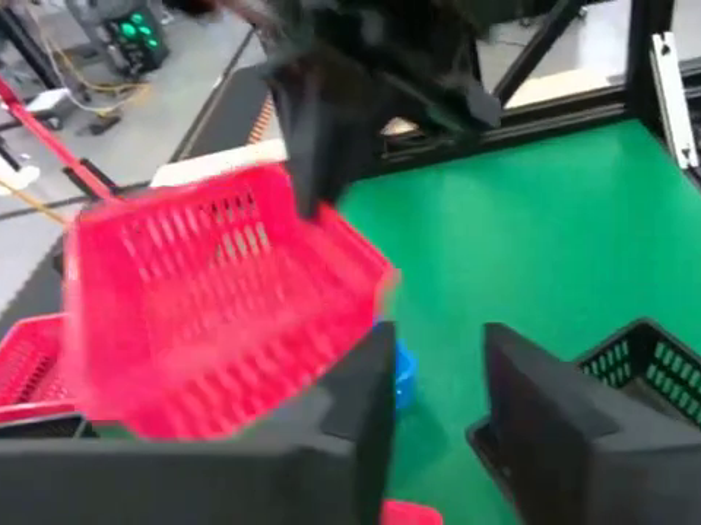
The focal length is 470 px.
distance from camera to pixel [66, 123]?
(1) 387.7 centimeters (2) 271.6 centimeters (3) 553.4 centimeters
1

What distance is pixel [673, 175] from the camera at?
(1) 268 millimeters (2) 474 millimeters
2

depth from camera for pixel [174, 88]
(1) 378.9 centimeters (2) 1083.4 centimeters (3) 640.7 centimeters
1

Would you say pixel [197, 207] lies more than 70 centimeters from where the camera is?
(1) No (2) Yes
1

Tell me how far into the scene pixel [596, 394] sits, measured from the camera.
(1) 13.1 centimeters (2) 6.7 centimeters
2

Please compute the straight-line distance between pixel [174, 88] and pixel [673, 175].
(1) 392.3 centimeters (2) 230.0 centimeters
1

